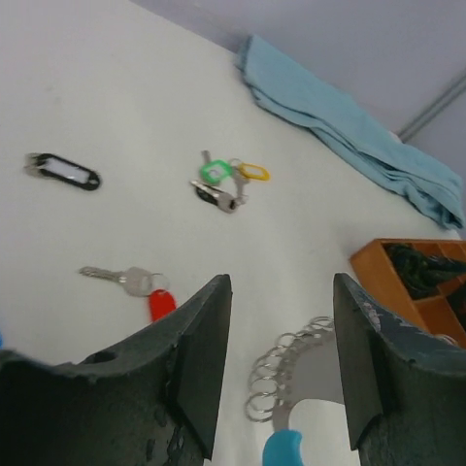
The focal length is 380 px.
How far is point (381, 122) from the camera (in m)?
0.949
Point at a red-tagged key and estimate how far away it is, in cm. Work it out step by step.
Pixel: (162, 303)
Edges: (149, 308), (172, 297)
Size in pixels = sqrt((172 - 149)**2 + (308 - 297)**2) = 25 px
Real size ~ 1.9 cm
Depth = focal length * real size / size in pixels = 380 * 1.9 / 25 = 28.9 cm
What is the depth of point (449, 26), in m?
0.765
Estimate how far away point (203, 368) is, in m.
0.097
